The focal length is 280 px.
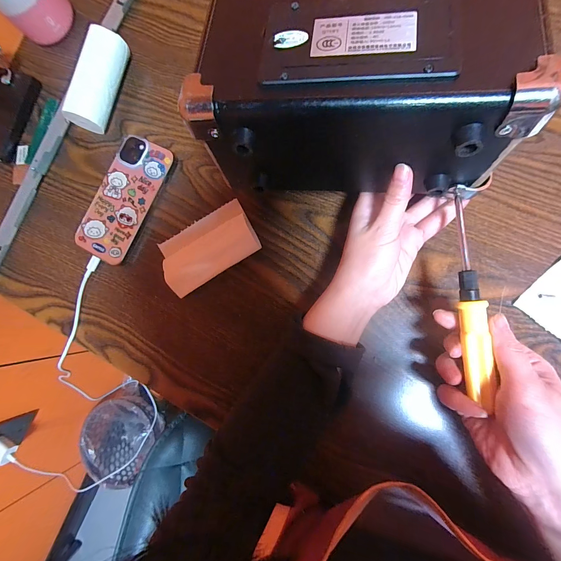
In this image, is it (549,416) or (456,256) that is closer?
(549,416)

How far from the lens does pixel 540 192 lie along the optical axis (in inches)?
10.23

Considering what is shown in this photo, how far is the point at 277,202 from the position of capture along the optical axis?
29.7 centimetres

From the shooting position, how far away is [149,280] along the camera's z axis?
0.307 meters

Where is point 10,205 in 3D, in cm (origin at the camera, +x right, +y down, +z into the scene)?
(-31.2, -8.6, 32.3)

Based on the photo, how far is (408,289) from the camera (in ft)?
0.888

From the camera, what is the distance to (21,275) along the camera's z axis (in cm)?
31.6

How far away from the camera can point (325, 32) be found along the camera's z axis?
16.8cm

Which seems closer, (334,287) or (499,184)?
(334,287)

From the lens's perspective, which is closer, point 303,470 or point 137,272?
point 303,470

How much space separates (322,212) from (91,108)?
27.0 centimetres

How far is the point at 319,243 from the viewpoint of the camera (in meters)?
0.287

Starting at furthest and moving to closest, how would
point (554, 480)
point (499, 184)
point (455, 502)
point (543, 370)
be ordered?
point (499, 184)
point (455, 502)
point (543, 370)
point (554, 480)

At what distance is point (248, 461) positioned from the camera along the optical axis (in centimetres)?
24.3

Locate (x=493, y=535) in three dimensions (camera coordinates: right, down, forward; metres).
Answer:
(0.169, 0.202, 0.222)

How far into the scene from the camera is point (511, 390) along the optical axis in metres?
0.182

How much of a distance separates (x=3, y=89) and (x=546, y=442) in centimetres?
58.8

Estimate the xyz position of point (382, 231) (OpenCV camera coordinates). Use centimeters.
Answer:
(7.9, -3.8, 21.6)

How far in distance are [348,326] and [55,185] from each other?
1.211 feet

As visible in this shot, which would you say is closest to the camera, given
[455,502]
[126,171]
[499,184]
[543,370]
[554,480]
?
[554,480]

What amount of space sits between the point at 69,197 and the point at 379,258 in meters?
0.350

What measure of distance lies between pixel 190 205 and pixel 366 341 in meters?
0.234

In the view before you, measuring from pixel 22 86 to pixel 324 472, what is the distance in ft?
1.753
